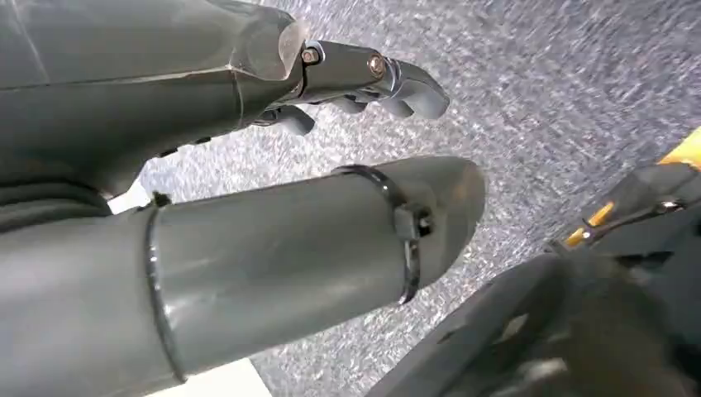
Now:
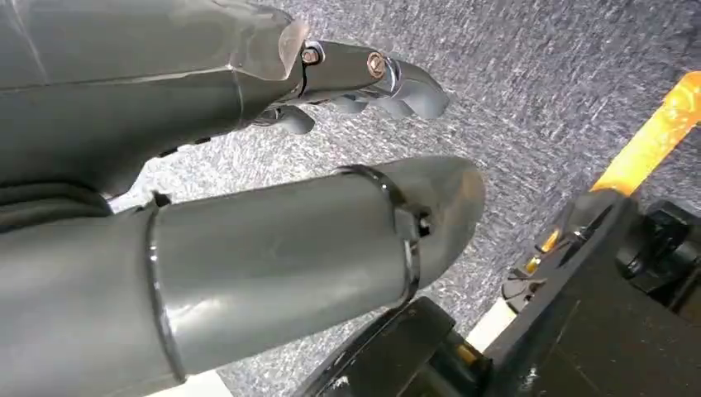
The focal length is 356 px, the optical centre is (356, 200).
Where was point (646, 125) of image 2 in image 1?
out of view
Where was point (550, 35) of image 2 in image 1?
out of view
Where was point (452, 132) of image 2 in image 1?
[504, 84]
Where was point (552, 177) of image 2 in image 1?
[615, 144]
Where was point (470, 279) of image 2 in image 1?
[500, 248]
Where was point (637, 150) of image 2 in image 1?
out of view
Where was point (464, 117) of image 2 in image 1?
[522, 68]
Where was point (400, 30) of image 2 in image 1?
out of view
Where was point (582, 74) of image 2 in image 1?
[678, 24]
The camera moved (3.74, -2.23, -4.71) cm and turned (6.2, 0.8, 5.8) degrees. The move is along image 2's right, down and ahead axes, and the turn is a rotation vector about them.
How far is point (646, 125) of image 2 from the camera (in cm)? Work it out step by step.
Same point in image 1: out of view, so can't triangulate
Depth by eye ≈ 45.2 cm
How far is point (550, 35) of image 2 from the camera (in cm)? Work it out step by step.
Same point in image 1: out of view, so can't triangulate
Depth by eye ≈ 49.5 cm
